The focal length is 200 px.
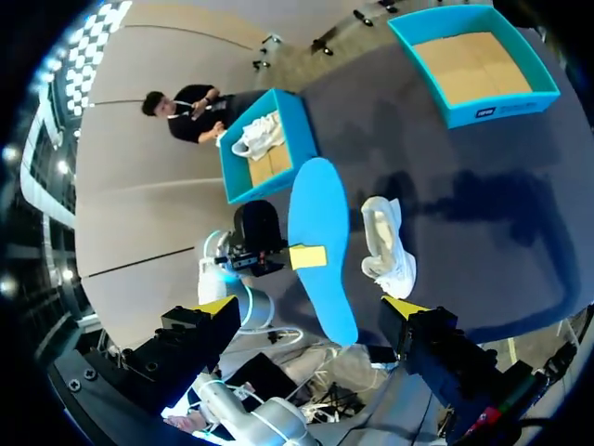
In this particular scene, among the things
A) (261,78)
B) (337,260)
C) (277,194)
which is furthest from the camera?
(261,78)

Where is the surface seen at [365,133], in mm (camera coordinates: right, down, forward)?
(159, -274, 502)

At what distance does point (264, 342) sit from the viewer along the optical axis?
6.946 ft

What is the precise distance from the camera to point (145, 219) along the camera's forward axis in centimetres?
117.5

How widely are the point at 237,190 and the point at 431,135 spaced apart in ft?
2.367

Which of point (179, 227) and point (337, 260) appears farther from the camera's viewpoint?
point (179, 227)

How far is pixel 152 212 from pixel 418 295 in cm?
182.8

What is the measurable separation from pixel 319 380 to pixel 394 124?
2749 mm

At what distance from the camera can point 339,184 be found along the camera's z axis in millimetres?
204

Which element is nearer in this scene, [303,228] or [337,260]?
[337,260]

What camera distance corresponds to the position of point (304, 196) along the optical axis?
235 mm

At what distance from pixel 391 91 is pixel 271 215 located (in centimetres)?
48.4

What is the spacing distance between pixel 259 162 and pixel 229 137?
0.561 feet

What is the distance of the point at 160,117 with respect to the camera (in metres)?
1.149

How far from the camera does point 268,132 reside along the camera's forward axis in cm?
61.4

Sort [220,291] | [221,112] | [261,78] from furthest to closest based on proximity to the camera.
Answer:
[261,78] > [221,112] > [220,291]

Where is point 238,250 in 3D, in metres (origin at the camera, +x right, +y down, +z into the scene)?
(-0.109, 0.034, 0.286)

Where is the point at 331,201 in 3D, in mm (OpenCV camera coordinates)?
(23, -30, 210)

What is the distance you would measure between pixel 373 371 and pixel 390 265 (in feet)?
5.899

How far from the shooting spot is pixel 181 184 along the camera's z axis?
152.3 centimetres

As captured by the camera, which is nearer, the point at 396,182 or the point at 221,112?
the point at 396,182

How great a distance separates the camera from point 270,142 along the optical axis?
0.661 meters

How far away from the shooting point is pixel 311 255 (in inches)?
8.61
